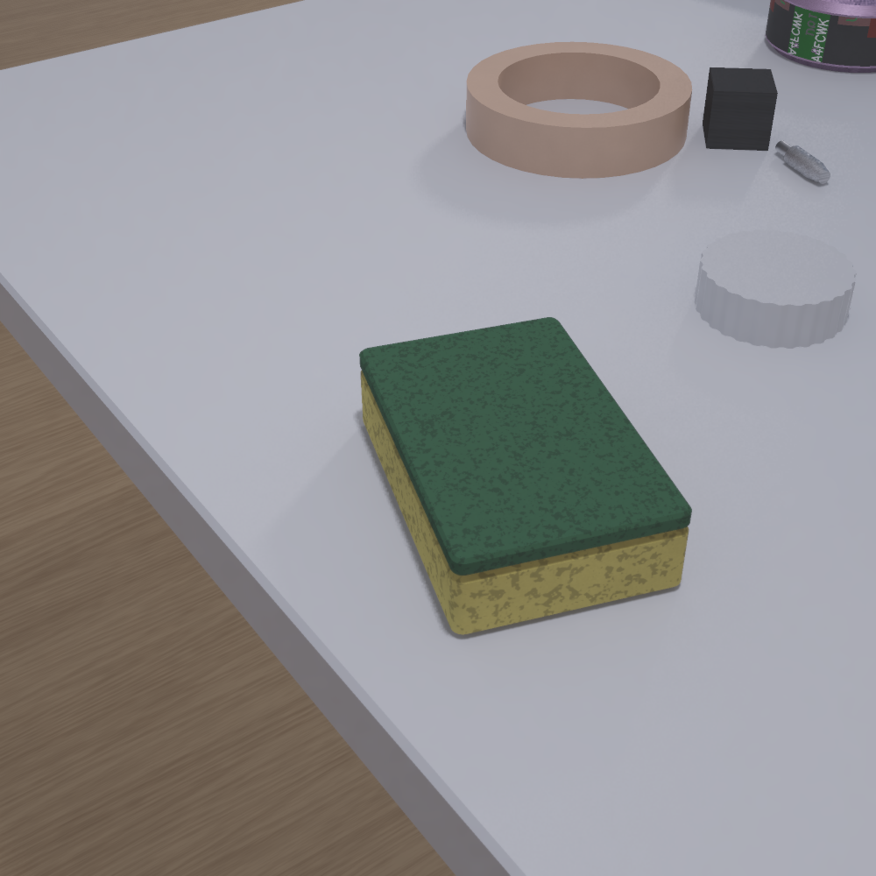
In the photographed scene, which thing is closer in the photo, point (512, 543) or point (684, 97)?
point (512, 543)

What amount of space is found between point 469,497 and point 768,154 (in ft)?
1.030

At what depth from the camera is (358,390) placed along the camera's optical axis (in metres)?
0.425

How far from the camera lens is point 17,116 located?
2.012ft

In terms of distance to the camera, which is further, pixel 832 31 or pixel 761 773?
pixel 832 31

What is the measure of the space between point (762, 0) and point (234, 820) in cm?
84.8

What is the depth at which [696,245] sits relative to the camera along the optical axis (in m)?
0.504

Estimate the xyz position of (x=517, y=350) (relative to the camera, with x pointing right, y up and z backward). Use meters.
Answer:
(0.025, 0.028, -0.391)

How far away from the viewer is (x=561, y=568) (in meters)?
0.327

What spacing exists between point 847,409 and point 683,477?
7.0 centimetres

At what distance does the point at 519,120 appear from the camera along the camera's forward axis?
547mm

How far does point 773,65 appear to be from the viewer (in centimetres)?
65.9

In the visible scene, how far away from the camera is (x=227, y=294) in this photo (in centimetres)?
47.6

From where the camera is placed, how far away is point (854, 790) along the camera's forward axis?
293mm

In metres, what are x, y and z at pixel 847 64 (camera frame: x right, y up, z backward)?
(0.214, 0.195, -0.644)

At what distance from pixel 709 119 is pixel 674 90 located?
0.85 inches

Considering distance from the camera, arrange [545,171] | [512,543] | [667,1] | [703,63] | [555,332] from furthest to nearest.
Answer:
[667,1] → [703,63] → [545,171] → [555,332] → [512,543]
